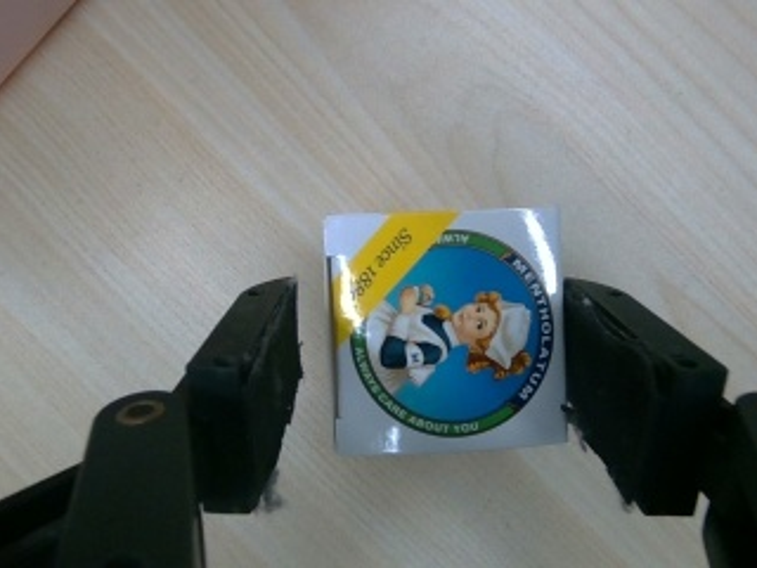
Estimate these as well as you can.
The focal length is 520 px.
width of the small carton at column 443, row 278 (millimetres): 42
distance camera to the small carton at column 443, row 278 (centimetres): 9.2
